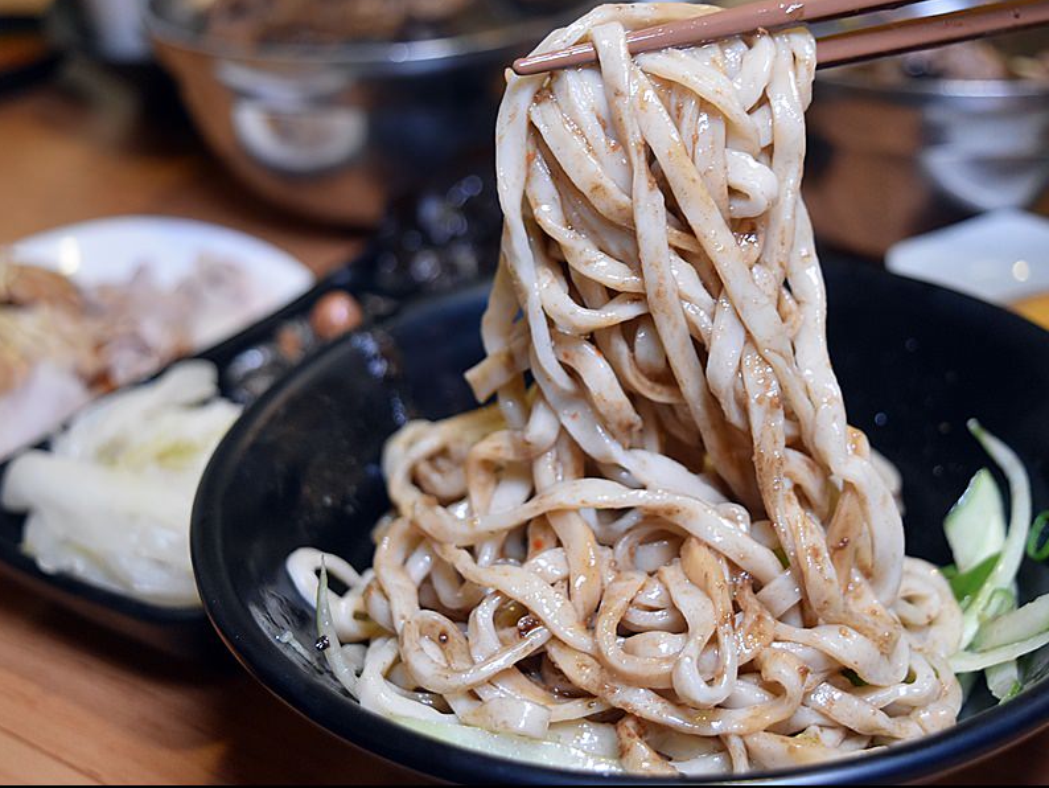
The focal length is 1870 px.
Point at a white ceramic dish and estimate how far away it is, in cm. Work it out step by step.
Position in the image: (165, 257)
Edges: (19, 239), (311, 275)
Size in the image = sqrt((311 - 19)**2 + (275 - 239)**2) = 294 px
Physical size ~ 9.5 cm
Distance from the camera = focal length * physical size / size in the image = 1870 * 9.5 / 294 = 60.4 cm
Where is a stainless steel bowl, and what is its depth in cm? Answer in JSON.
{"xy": [982, 120], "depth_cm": 53.9}
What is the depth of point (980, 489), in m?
0.43
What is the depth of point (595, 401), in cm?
39.6
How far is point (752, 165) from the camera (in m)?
0.39
